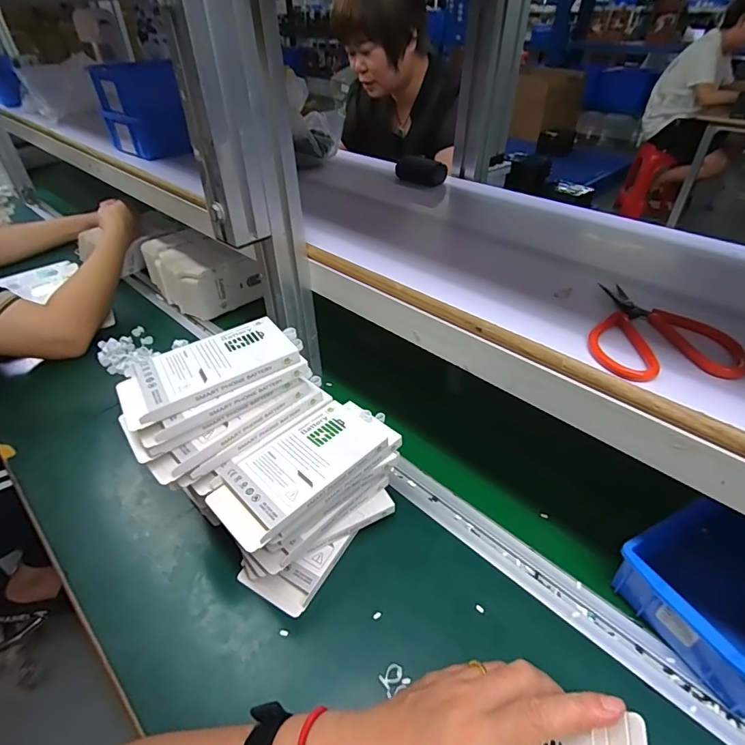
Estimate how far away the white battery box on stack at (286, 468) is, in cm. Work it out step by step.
Opposite edges: (225, 527), (374, 417)
True size ~ 16.8 cm
Size in pixels = sqrt((374 - 225)**2 + (527 - 417)**2) = 185 px
Focal length ~ 450 px
Depth = focal length * true size / size in pixels = 450 * 16.8 / 185 = 40.9 cm
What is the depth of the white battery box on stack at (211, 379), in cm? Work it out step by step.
Opposite edges: (129, 406), (294, 343)
True size ~ 16.1 cm
Size in pixels = sqrt((294 - 129)**2 + (406 - 343)**2) = 177 px
Depth = focal length * true size / size in pixels = 450 * 16.1 / 177 = 40.9 cm
